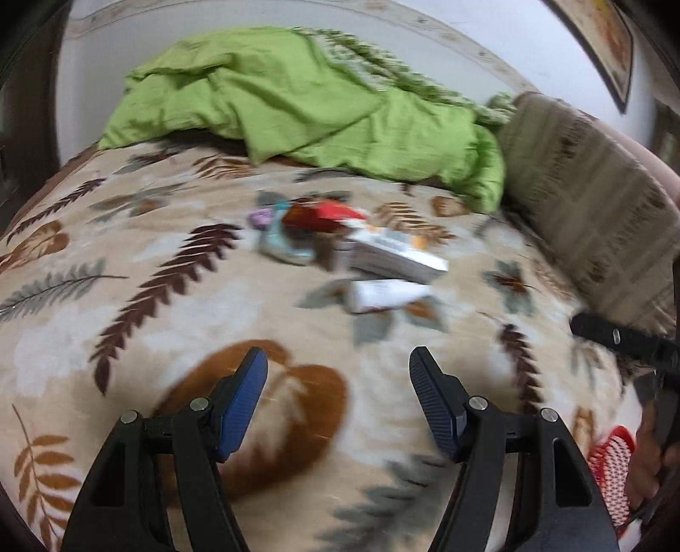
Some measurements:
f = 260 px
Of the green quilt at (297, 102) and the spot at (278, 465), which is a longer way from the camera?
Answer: the green quilt at (297, 102)
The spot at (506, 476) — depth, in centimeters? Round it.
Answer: about 14 cm
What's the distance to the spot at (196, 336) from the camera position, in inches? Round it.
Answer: about 7 in
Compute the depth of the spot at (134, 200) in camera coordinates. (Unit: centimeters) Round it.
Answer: about 28 cm
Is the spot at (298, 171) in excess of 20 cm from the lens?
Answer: yes
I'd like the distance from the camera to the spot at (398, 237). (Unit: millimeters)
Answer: about 281 mm
